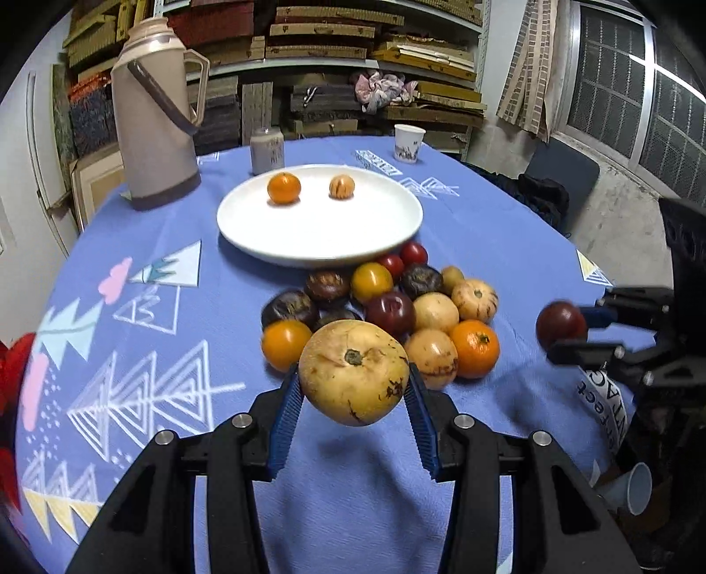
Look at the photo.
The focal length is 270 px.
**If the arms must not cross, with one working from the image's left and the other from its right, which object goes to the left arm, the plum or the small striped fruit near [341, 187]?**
the small striped fruit

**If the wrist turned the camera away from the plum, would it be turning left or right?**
left

